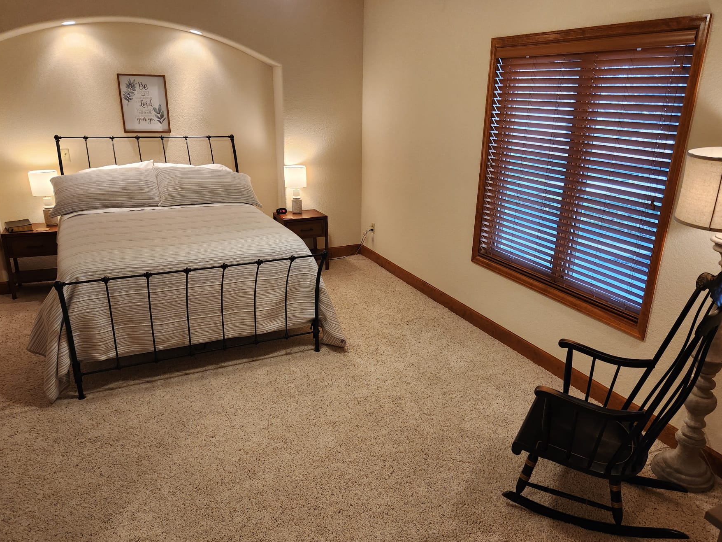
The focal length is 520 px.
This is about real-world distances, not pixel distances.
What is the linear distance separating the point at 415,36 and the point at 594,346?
2.81 m

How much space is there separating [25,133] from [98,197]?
0.95m

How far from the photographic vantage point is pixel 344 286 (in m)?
4.71

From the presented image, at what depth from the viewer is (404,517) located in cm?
212

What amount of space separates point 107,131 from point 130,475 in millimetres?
3343

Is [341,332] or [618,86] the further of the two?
[341,332]

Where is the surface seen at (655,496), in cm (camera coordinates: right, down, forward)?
(131, 100, 227)

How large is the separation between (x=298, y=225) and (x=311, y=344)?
1.68m

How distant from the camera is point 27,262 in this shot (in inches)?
182

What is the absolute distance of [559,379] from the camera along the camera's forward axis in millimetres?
3200

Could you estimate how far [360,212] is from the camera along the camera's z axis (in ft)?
18.3

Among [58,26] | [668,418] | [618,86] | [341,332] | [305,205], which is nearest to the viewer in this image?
[668,418]

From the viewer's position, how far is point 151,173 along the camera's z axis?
4.41 metres

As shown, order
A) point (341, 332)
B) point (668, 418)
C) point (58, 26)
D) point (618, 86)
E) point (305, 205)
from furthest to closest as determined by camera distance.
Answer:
point (305, 205) > point (58, 26) > point (341, 332) > point (618, 86) > point (668, 418)

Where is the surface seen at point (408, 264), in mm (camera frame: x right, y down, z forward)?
(442, -59, 4776)

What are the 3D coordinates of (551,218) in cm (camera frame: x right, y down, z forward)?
(115, -32, 313)

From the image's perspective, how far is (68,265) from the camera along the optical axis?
300 cm

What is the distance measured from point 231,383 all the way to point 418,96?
2713mm

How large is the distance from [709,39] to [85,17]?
4.19 meters

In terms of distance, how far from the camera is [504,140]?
3443 millimetres

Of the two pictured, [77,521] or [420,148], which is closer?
[77,521]

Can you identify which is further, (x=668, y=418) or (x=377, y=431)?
(x=377, y=431)

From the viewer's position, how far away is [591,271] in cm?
290
